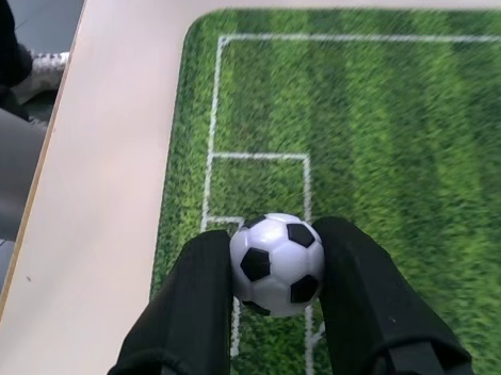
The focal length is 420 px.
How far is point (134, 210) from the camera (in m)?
0.134
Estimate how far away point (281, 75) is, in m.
0.150
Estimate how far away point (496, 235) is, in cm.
12.3
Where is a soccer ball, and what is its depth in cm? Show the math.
Pixel: (277, 264)
Opposite edges: (276, 213), (276, 316)
Apparent size = 316 - 213 = 103 px
Real size ≈ 2.2 cm
Depth = focal length × real size / apparent size = 420 × 2.2 / 103 = 9.0 cm
